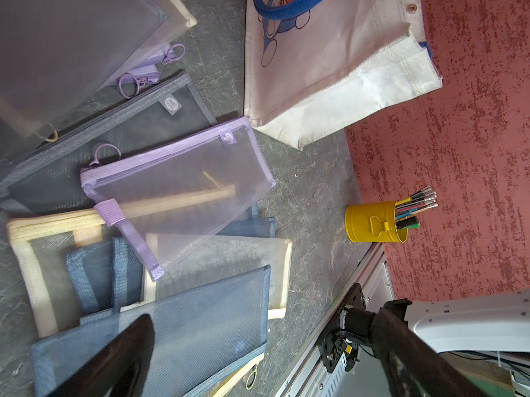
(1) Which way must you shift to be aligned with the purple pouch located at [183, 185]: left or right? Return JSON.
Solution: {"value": "left"}
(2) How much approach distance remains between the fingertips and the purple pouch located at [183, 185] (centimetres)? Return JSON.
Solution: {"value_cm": 18.4}
